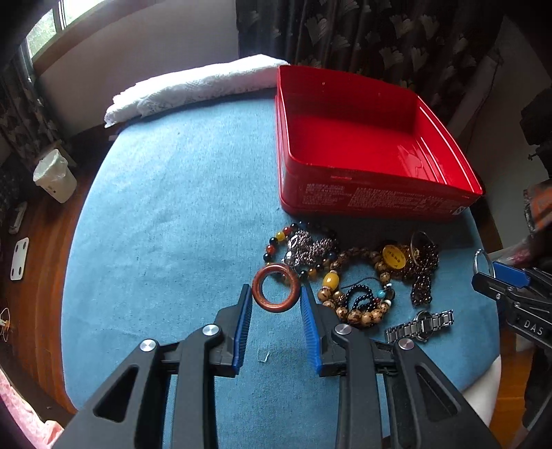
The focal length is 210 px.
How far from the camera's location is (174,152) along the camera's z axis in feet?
0.777

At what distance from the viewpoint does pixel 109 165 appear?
0.227 metres

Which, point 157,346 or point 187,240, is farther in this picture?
point 187,240

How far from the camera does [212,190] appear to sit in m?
0.212

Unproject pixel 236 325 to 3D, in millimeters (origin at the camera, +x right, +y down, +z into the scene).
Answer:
(-17, 39, 84)

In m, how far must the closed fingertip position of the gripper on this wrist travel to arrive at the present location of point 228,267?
0.063

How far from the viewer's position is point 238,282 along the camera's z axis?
0.174 meters

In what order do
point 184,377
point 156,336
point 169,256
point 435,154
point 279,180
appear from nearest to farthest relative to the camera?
point 184,377 → point 156,336 → point 169,256 → point 279,180 → point 435,154

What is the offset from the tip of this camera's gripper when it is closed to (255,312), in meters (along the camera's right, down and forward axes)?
(-0.017, 0.028, 0.033)

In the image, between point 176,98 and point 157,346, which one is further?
point 176,98

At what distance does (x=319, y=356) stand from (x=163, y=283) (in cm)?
15.2

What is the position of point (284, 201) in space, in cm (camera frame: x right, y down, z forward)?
(0.8, -3.1, 19.5)

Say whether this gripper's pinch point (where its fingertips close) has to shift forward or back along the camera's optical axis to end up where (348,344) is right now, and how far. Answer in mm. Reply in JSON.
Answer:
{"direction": "back", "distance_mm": 61}

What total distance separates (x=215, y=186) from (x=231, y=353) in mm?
182

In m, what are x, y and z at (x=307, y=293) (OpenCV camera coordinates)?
(0.017, 0.032, 0.112)

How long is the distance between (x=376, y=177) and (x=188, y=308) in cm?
18.8

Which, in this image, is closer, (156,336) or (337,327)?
(337,327)

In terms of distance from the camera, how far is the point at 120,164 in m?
0.228

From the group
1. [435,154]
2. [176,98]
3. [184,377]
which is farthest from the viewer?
[176,98]

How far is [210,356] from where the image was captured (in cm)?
6.6

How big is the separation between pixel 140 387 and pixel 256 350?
0.118 metres

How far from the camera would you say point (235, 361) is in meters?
0.065

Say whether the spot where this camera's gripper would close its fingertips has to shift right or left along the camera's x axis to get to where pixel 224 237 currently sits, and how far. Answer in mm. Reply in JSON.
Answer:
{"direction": "left", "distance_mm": 47}

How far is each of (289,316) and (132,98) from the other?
0.413m

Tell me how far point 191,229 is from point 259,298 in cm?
10.7

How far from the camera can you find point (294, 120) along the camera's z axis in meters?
0.275

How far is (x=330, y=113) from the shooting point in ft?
0.955
